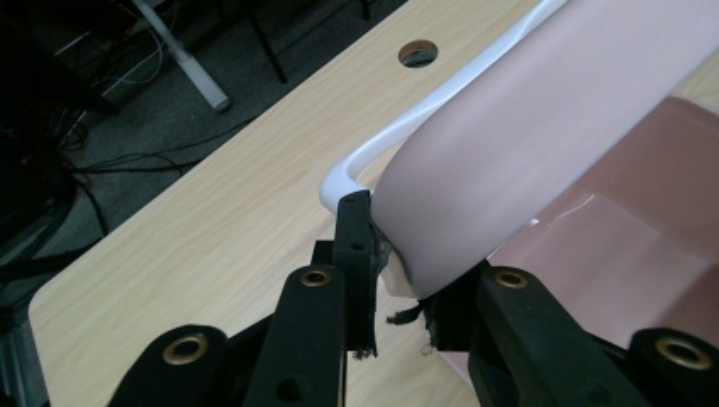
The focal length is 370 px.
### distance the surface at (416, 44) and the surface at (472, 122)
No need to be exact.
About 0.45 metres apart.

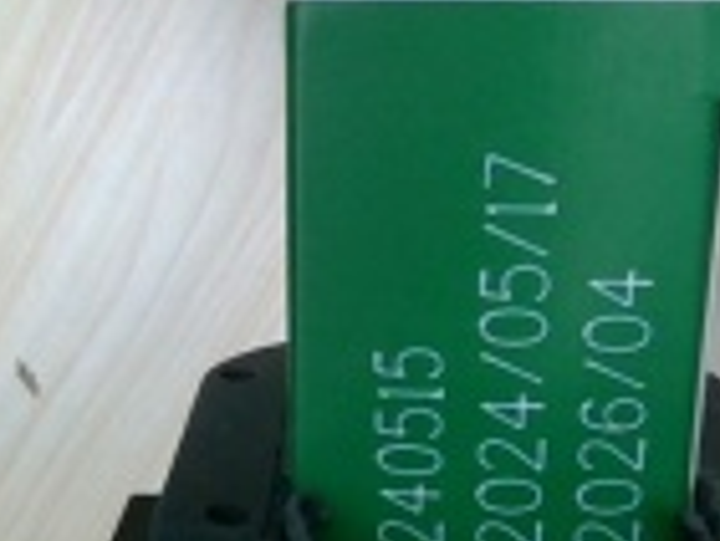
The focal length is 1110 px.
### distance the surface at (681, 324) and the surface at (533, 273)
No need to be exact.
About 0.01 metres apart.

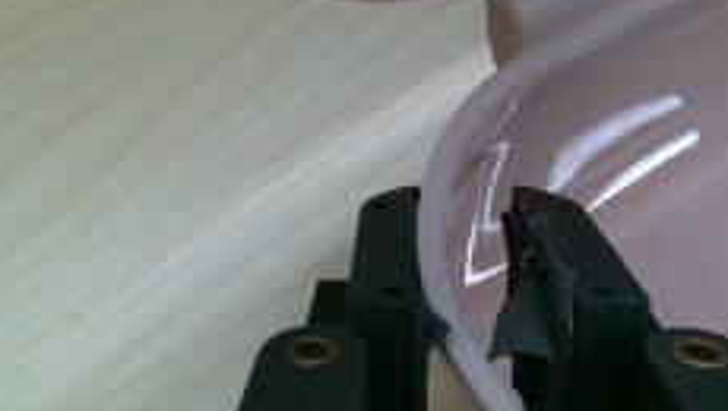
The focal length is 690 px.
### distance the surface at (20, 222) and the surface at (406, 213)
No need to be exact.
About 0.15 metres apart.

